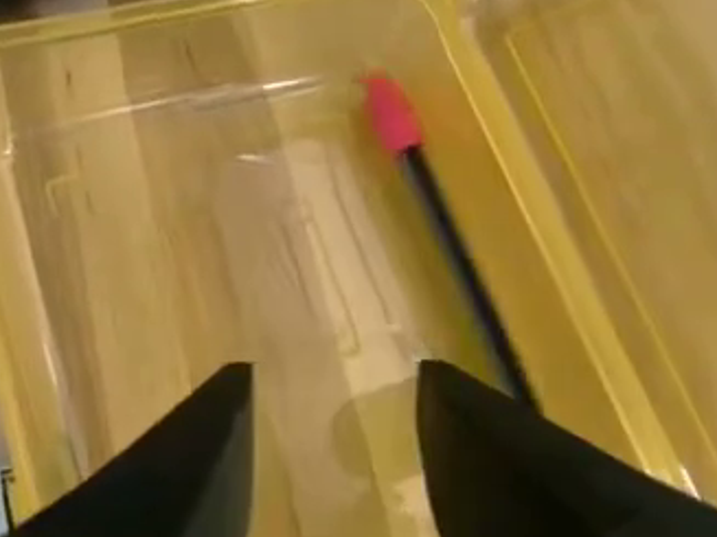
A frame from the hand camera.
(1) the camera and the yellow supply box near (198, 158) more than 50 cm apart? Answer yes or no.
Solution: no
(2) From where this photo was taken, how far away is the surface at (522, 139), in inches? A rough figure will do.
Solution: 7
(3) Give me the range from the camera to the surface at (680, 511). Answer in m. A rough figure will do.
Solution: 0.06
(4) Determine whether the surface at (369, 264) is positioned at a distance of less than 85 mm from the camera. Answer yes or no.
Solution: no
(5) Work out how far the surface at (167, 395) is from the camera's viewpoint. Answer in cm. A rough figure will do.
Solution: 19
